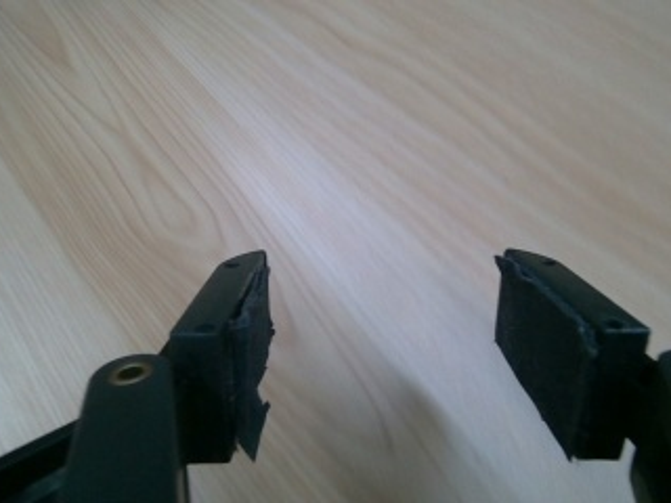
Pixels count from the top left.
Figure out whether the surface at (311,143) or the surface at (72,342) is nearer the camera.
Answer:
surface at (72,342)
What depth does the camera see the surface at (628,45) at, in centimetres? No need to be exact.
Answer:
26
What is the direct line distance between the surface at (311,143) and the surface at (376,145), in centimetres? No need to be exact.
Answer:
3
